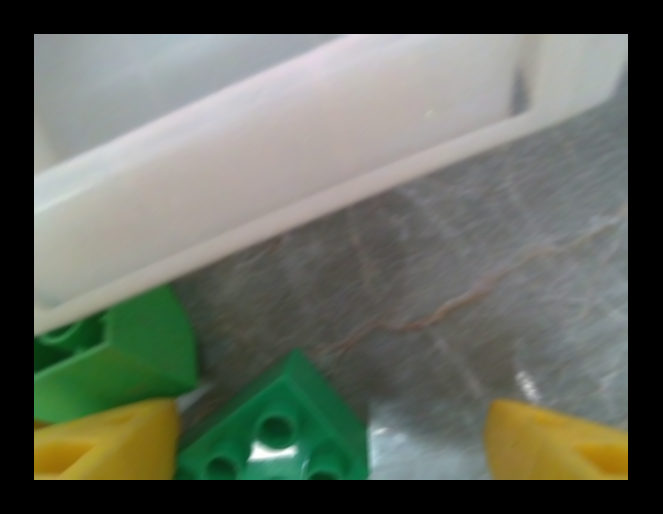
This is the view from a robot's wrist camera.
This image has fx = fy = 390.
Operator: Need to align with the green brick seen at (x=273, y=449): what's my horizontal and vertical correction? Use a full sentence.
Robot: Aiming the tool tip at the green brick seen at (x=273, y=449) without moving forward requires 0.5 in to the left and 0.0 in down.
